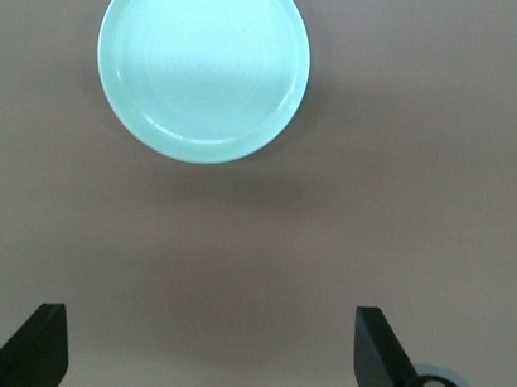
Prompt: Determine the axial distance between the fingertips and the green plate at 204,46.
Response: Approximately 28.0 centimeters.

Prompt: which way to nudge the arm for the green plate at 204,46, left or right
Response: I'd say left.

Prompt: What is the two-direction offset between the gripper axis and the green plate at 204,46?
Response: The gripper should go 2.4 centimeters to the left and 11.5 centimeters up.

